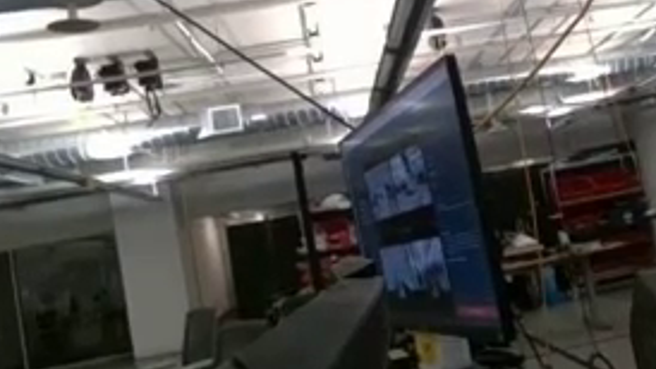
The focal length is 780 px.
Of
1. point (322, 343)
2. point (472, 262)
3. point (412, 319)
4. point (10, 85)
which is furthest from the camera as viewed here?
point (10, 85)

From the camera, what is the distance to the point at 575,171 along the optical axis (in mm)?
5350

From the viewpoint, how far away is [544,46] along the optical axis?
5.35 metres

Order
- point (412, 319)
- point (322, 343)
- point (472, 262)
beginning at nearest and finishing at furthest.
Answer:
point (322, 343), point (472, 262), point (412, 319)

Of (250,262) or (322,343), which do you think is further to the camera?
(250,262)

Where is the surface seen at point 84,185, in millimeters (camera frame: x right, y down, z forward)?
(-1635, 5, 5602)

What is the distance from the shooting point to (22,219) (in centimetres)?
558.9

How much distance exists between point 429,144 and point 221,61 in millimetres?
4295

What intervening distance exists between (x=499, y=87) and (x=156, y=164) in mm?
2449

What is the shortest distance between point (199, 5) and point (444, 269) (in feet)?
12.76

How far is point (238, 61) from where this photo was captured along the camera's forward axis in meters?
5.37

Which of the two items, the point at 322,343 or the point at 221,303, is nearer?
the point at 322,343

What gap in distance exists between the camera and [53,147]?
5.58 metres

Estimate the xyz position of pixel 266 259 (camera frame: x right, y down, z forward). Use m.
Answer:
(-0.401, 0.518, 5.491)

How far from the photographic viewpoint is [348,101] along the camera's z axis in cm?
549.0

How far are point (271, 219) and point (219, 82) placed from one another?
100.6 cm

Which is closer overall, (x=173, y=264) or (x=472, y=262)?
(x=472, y=262)

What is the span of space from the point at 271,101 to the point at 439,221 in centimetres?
439.1

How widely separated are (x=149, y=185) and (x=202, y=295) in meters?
0.84

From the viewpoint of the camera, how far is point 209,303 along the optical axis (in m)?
5.48

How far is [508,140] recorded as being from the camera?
17.746 ft

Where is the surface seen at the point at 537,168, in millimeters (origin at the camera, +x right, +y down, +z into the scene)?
(1490, -110, 5374)

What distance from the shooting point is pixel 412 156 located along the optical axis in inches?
51.79
